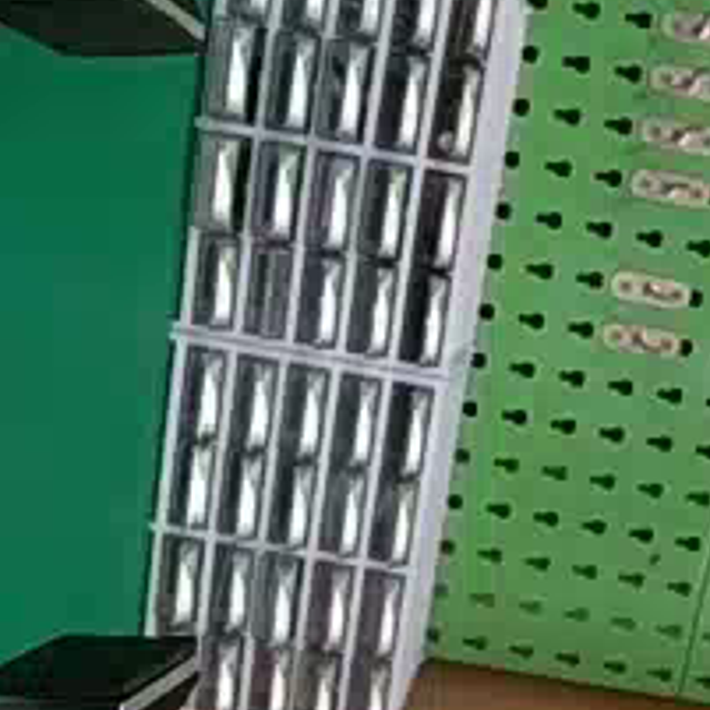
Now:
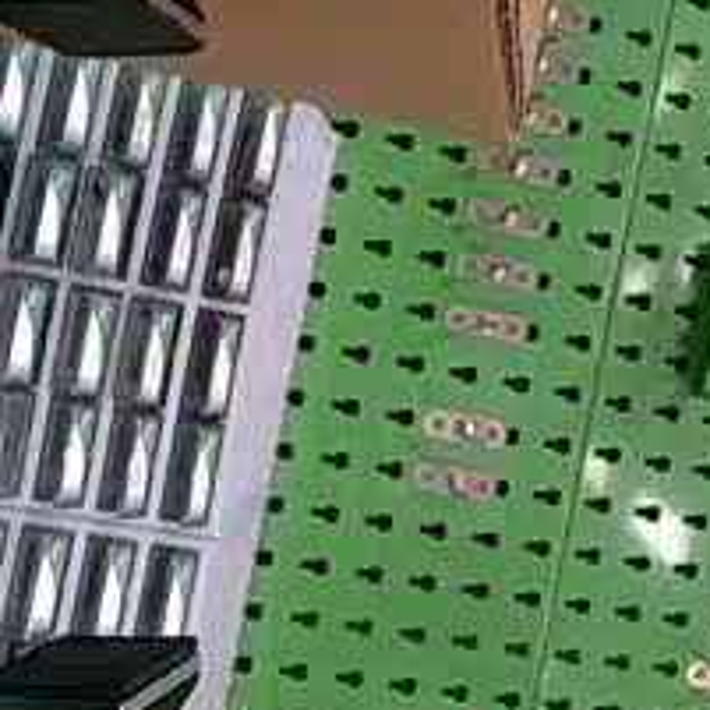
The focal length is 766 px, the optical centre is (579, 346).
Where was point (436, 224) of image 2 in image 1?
[622, 92]
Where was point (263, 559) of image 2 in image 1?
[469, 410]
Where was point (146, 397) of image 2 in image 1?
[385, 251]
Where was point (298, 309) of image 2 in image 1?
[496, 178]
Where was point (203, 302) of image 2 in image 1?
[430, 163]
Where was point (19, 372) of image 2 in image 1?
[280, 229]
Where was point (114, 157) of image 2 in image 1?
[347, 31]
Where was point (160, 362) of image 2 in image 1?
[395, 219]
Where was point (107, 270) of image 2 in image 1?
[348, 135]
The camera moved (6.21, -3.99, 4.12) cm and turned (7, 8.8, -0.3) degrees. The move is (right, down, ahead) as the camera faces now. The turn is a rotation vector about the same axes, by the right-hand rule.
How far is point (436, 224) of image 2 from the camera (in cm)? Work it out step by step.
Match in image 1: (622, 92)
Lens distortion: small
Corrected for the turn = (622, 92) rotated by (-7, -8.8, 0.3) degrees = (505, 192)
Parallax in x = 505 - 436 = 69 px
Pixels from centre = 505 - 579 = -74 px
Depth = (focal length * move right - pixels from centre * move ahead) / parallax = (766 * 6.21 - (-74) * 4.12) / 69 = (4756.86 - (-304.88)) / 69 = 5061.74 / 69 = 73.4 cm
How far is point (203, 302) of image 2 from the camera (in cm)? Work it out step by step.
Match in image 1: (430, 163)
Lens distortion: small
Corrected for the turn = (430, 163) rotated by (-7, -8.8, 0.3) degrees = (309, 253)
Parallax in x = 309 - 203 = 106 px
Pixels from centre = 309 - 579 = -270 px
Depth = (focal length * move right - pixels from centre * move ahead) / parallax = (766 * 6.21 - (-270) * 4.12) / 106 = (4756.86 - (-1112.4)) / 106 = 5869.26 / 106 = 55.4 cm
